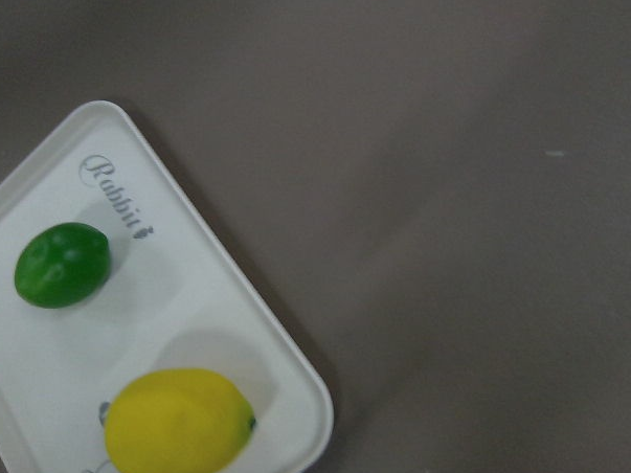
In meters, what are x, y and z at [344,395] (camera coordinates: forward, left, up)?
(0.293, -0.018, -0.096)

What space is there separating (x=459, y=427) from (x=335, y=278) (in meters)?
0.111

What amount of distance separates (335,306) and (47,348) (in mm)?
221

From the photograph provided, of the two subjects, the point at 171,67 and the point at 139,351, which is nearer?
the point at 139,351

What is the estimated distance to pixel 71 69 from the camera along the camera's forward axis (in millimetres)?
391

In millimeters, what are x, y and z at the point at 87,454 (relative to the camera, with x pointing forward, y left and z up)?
(337, 158, -151)

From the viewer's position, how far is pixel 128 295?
1.132 feet

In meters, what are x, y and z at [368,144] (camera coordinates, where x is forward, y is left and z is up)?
(0.309, -0.034, 0.059)

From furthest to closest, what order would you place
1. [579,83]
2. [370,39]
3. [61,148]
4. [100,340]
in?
1. [61,148]
2. [100,340]
3. [370,39]
4. [579,83]

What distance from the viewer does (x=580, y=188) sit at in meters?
0.269

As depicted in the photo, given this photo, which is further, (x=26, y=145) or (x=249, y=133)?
(x=26, y=145)

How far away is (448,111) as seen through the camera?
0.974 feet

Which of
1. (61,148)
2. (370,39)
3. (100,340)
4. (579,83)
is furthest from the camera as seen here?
(61,148)

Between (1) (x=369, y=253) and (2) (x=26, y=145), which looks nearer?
(1) (x=369, y=253)

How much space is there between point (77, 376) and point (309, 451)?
0.178 metres

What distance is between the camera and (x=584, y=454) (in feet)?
0.828

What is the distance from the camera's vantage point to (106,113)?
368 millimetres

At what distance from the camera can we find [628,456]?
0.809 feet

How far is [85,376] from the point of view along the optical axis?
34.6 centimetres

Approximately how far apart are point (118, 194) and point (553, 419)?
0.318 m

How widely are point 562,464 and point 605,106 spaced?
0.650 ft

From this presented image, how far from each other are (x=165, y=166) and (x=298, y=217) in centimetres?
11.0

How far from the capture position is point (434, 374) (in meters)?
0.280
